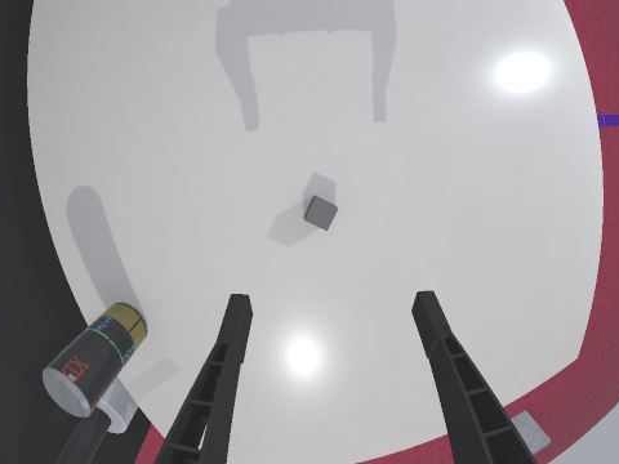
Give the depth of the cube at pixel [320, 213] relative to the camera.
=> about 9.1 in
Give the depth of the can at pixel [94, 358] relative to the camera.
=> about 6.8 in
Give the depth of the spot at pixel [569, 123] relative to the camera.
=> about 9.4 in
